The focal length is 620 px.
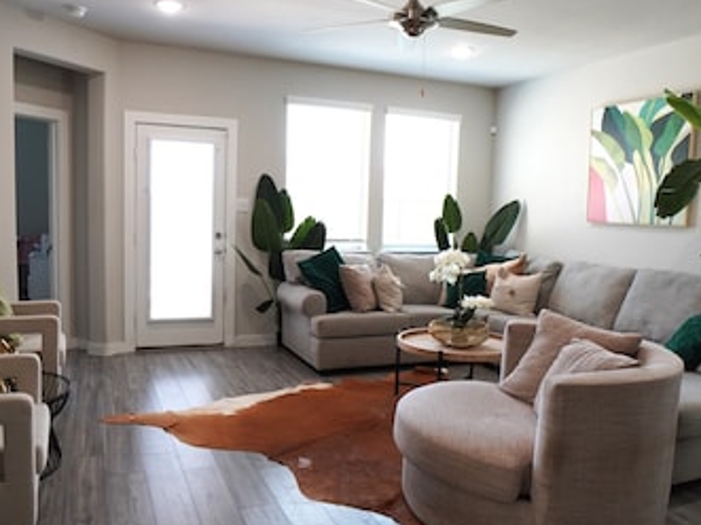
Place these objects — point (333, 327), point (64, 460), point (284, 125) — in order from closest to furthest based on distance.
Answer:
1. point (64, 460)
2. point (333, 327)
3. point (284, 125)

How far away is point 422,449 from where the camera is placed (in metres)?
2.43

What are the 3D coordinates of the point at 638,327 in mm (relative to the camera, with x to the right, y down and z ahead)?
(2010, 453, 4335)

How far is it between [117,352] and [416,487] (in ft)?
11.5

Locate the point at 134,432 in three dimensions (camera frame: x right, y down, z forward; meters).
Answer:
(-1.21, 0.96, 3.47)

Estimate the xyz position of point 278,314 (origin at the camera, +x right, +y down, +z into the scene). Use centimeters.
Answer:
(-66, 48, 571)

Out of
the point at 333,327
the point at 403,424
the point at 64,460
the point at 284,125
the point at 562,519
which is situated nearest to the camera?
the point at 562,519

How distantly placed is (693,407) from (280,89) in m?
4.18

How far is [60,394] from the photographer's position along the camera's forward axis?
12.5ft

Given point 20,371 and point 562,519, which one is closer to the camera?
point 562,519

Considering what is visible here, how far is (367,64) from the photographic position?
5668mm

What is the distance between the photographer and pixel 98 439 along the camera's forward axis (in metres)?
3.37

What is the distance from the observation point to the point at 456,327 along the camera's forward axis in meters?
3.83

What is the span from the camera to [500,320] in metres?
4.86

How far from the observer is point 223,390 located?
4309 mm

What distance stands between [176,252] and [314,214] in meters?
1.33

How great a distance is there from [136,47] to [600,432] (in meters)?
4.59

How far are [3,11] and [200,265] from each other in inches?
93.6

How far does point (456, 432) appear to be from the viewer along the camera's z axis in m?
2.37

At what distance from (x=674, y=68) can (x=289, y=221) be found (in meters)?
3.25

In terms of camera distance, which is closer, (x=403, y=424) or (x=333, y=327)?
(x=403, y=424)

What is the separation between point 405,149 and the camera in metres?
6.25

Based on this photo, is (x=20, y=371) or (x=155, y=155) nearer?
(x=20, y=371)
